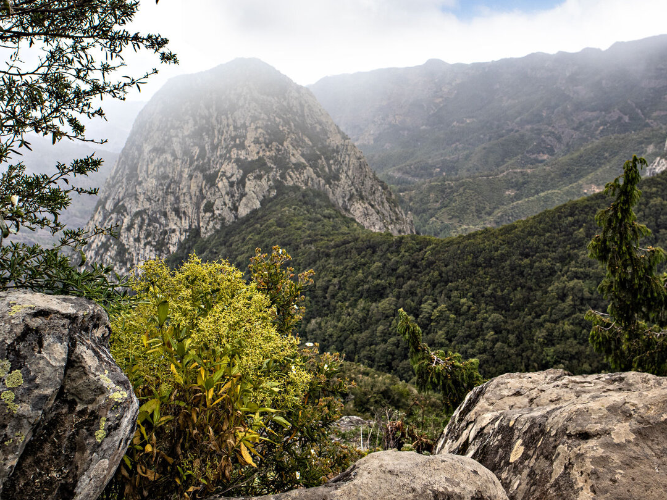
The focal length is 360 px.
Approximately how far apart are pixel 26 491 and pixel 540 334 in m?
44.4

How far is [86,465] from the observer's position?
172 cm

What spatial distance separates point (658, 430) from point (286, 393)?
2699 millimetres

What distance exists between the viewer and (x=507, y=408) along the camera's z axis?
4.26 m

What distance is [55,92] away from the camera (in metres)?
3.36

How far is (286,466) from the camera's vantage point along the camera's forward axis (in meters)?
2.61

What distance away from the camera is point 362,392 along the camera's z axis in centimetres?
1712

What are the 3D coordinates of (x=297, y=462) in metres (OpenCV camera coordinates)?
(-0.24, 1.53, 2.60)

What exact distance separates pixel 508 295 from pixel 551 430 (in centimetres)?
4876

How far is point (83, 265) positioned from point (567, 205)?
67238 mm

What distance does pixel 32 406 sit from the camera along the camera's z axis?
1.67 meters

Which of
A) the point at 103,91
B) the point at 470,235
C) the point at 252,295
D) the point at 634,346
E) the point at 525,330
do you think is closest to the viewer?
the point at 252,295

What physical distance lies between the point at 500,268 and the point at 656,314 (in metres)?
47.0

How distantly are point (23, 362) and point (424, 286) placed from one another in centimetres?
5478

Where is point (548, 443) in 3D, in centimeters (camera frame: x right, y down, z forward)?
(171, 154, 268)

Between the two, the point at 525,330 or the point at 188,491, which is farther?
the point at 525,330

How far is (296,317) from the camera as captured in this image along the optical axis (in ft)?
15.7

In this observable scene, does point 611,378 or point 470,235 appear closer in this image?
point 611,378

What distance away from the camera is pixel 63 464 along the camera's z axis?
170 cm

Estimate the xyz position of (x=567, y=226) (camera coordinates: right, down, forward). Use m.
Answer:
(36.82, -3.68, 52.60)

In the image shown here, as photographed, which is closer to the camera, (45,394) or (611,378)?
(45,394)

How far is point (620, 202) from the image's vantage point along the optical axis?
6.36 metres

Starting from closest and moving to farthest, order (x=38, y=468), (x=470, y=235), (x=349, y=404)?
(x=38, y=468) → (x=349, y=404) → (x=470, y=235)
